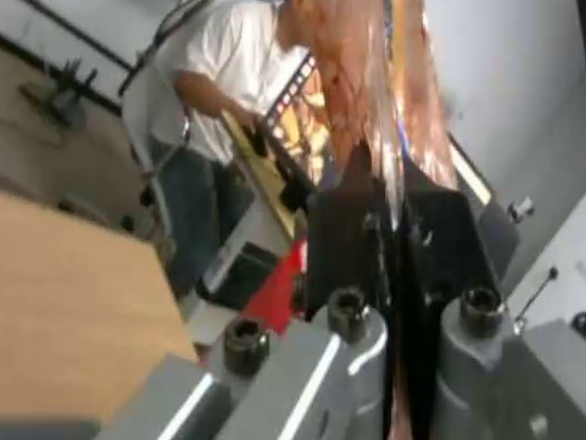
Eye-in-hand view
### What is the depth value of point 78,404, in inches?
21.1 in from the camera.

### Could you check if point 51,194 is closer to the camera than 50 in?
No.

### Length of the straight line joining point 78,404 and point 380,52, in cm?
Around 50.1 cm.

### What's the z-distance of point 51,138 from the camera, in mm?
Roughly 2563 mm.

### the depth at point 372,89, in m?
I'd say 0.126 m.

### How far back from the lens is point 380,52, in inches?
5.0 in.

